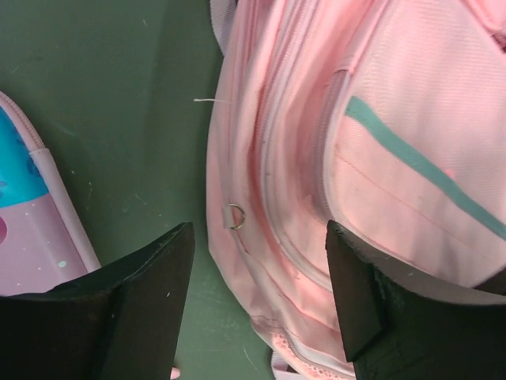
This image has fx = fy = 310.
Straight-line distance, gripper fingertips to the bag at <379, 158>? Tell me briefly. -> The Euclidean distance from the gripper fingertips to the bag at <379, 158> is 87mm.
In this picture, the pouch at <32, 229> is left of the gripper or right? Tell me briefly. -> Horizontally, the pouch at <32, 229> is offset from the gripper to the left.
what depth is the pouch at <32, 229> at
Tell me briefly. -> Measured from the camera, the pouch at <32, 229> is 160mm away.
